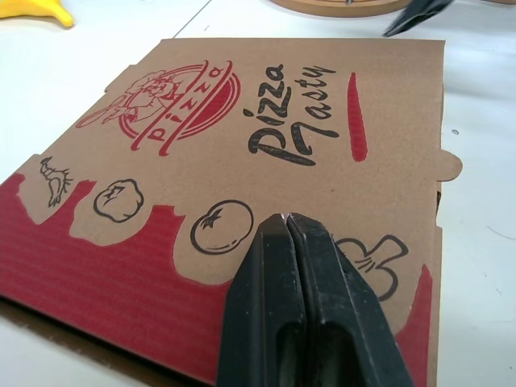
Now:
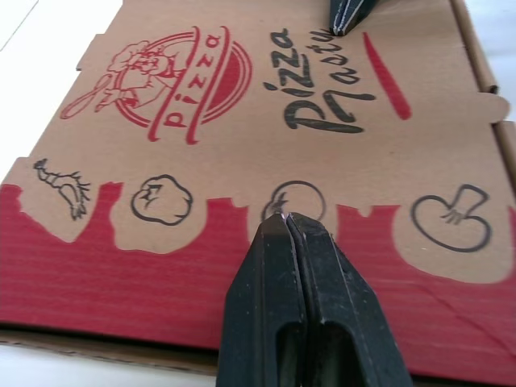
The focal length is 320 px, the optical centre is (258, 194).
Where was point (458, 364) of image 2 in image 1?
out of view
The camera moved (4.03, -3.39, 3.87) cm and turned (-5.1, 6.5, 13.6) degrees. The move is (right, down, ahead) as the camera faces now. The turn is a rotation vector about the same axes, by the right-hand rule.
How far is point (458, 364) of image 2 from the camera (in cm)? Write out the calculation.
In image 1: out of view, so can't triangulate
Depth ≈ 7.6 cm
